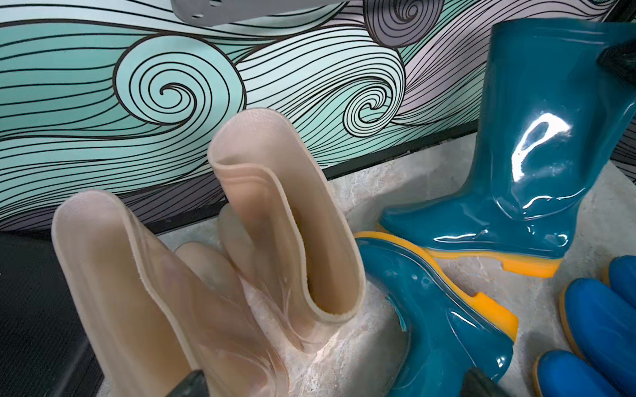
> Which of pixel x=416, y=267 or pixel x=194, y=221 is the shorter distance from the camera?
Pixel x=416, y=267.
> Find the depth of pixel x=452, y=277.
43.6 cm.
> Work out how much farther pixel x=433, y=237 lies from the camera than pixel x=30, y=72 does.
9.1 cm.
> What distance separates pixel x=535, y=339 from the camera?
38.8 cm.
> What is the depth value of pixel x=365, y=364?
37.8 cm.
